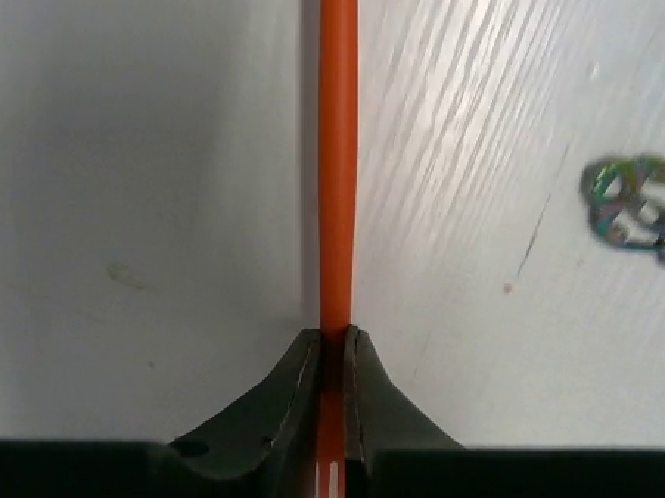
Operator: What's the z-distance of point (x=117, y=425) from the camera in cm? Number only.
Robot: 16.4
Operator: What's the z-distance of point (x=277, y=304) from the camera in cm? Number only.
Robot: 15.6
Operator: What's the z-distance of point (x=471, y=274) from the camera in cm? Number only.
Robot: 15.6
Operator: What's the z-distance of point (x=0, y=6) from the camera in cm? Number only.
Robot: 13.2
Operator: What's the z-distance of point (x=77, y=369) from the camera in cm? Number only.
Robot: 15.9
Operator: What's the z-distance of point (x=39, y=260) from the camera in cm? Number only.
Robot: 15.0
